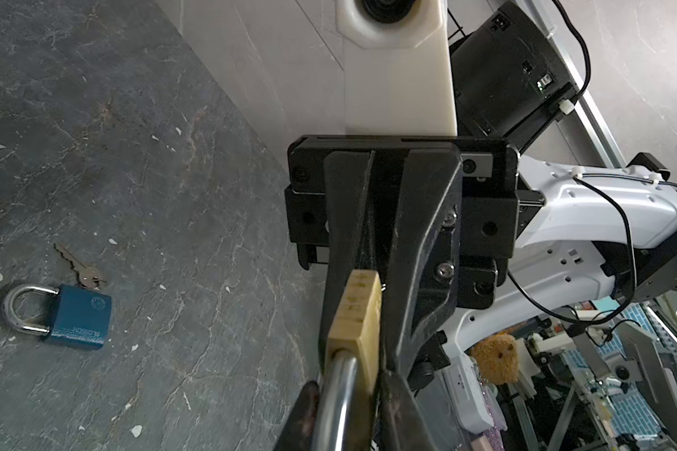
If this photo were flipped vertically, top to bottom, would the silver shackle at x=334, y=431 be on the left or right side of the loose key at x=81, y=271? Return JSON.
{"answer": "right"}
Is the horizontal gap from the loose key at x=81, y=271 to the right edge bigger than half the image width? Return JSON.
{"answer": "yes"}
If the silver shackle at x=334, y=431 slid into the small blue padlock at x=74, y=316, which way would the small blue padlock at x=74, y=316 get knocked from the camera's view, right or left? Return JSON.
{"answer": "left"}
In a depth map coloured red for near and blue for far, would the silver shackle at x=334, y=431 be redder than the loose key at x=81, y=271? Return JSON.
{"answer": "yes"}
